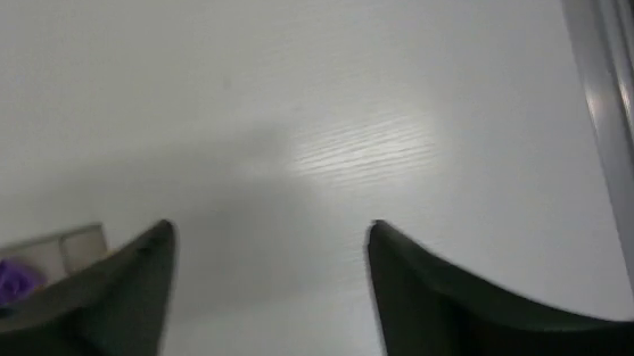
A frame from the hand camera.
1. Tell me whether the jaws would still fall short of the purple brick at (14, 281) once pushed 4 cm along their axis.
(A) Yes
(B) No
(A)
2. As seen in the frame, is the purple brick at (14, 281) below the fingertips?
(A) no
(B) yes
(B)
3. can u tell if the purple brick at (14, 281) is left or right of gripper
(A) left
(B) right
(A)
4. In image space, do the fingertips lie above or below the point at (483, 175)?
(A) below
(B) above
(A)
